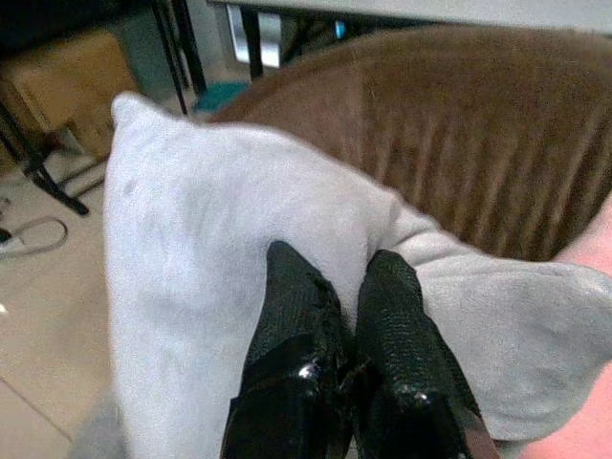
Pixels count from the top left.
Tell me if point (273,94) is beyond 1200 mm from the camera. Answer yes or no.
No.
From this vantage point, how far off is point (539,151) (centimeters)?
Approx. 48.9 cm.
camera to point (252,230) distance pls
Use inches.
Approx. 4.2 in.
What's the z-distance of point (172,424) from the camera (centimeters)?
Approx. 13.1 cm.
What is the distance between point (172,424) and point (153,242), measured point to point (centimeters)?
Approx. 6.2 cm.
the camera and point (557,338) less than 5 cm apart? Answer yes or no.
No.
